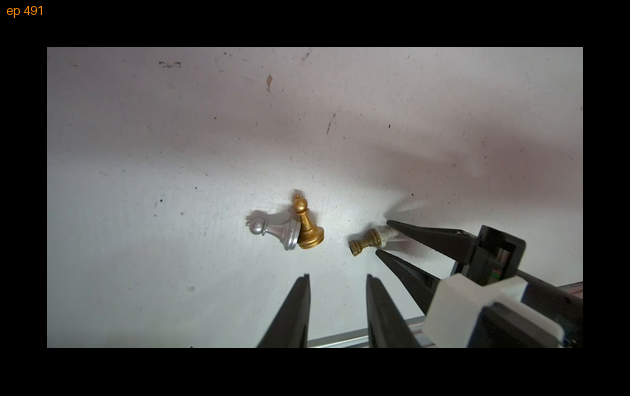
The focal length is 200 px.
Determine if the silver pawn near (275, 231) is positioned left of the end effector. Yes.
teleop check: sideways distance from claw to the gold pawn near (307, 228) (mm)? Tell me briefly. 24 mm left.
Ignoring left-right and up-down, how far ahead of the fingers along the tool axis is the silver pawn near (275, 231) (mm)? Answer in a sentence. I'd say 69 mm.
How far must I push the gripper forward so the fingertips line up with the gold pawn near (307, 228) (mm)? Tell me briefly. About 73 mm, forward only.
